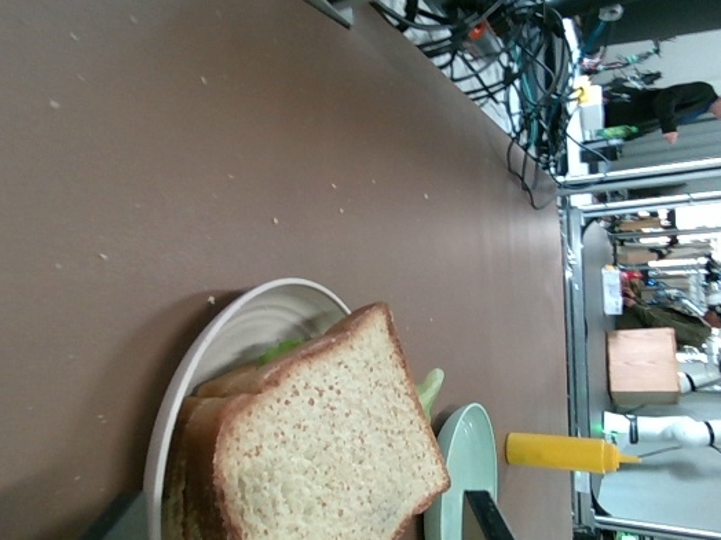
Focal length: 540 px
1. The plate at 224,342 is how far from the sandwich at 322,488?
82 millimetres
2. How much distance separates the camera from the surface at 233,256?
284 millimetres
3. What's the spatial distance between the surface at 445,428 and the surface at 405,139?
284 millimetres
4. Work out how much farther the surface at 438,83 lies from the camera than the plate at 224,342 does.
354 millimetres
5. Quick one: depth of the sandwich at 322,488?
233 millimetres
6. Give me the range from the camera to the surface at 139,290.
229 millimetres
